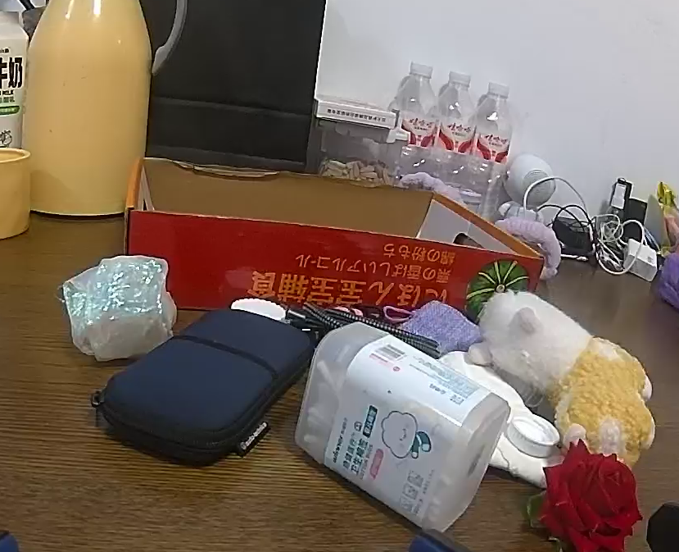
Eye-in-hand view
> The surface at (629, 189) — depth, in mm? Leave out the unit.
992
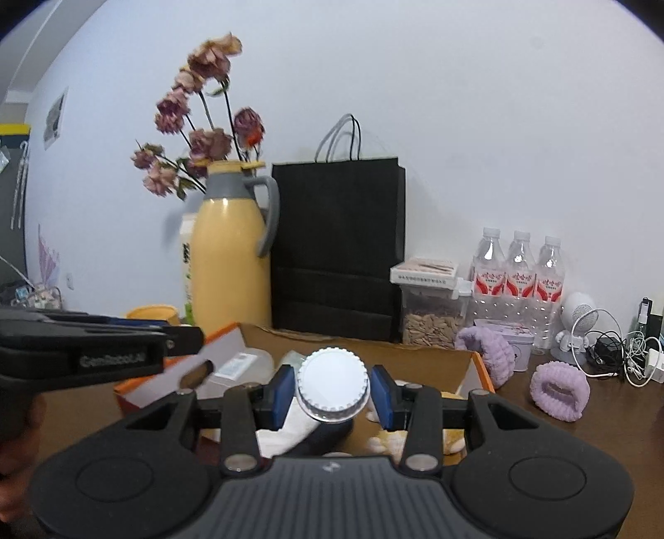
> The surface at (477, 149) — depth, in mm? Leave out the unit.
497
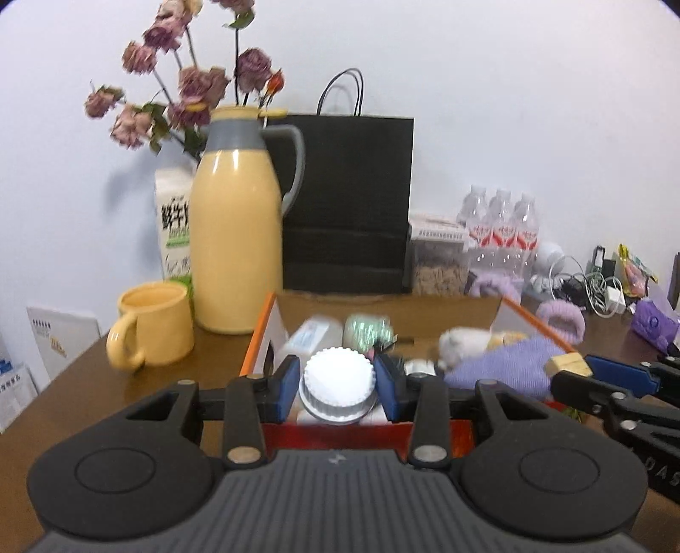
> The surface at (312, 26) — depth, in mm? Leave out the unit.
497
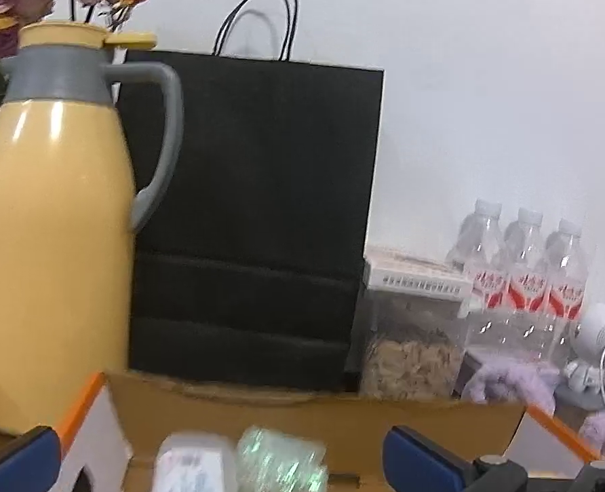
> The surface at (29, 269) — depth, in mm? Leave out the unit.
312
